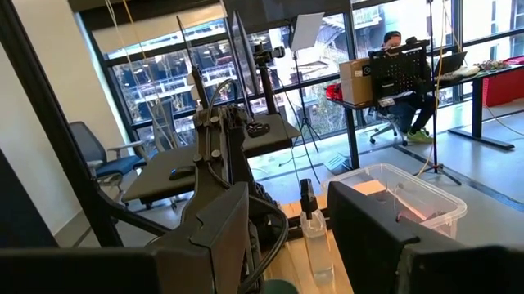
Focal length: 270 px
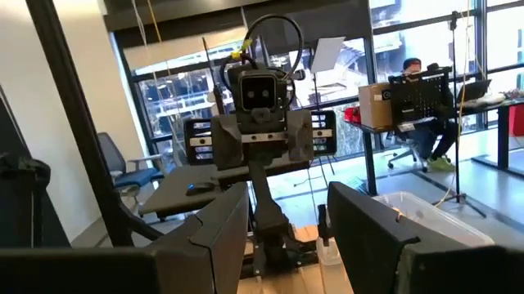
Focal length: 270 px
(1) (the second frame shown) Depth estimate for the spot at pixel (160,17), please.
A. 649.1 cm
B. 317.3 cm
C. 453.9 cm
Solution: B
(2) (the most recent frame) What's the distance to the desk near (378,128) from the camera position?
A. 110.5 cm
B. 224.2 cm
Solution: B
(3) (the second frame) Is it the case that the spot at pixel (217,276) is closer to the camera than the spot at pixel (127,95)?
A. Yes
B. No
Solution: A
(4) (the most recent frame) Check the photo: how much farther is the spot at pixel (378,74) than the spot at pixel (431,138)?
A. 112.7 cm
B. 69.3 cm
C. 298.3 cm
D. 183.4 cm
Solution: B
